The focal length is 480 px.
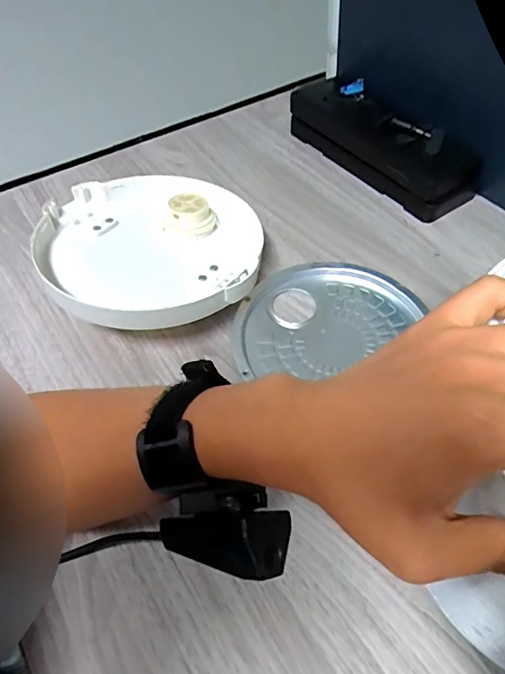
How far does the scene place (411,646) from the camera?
289 mm

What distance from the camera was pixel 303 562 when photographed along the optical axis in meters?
0.32

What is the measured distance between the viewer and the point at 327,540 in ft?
1.07

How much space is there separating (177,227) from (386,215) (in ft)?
0.79

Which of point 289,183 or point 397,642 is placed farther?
point 289,183

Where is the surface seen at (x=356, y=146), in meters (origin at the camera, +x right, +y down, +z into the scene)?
(0.127, -0.232, 0.582)

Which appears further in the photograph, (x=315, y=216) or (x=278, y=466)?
(x=315, y=216)

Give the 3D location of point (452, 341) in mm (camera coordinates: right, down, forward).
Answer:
(76, 2, 181)

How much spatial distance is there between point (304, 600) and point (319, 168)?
0.48m

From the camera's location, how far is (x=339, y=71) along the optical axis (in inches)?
25.09

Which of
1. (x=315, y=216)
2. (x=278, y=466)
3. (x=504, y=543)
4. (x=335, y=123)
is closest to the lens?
(x=504, y=543)

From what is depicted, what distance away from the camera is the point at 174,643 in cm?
29.2

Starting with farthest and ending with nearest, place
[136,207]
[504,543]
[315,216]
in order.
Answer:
1. [315,216]
2. [136,207]
3. [504,543]

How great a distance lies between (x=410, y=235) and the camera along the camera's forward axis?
1.722 ft

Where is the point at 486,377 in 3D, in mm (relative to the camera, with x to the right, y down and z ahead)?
(80, 14, 163)

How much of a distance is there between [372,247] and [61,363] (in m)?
0.34

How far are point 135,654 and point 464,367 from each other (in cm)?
26.1

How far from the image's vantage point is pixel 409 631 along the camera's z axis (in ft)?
0.96

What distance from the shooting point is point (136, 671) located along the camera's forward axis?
283 mm

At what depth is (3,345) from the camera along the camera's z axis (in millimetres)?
423

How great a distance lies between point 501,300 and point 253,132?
546 millimetres

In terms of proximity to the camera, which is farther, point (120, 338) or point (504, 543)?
point (120, 338)

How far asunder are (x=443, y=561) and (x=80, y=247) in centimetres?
42.1
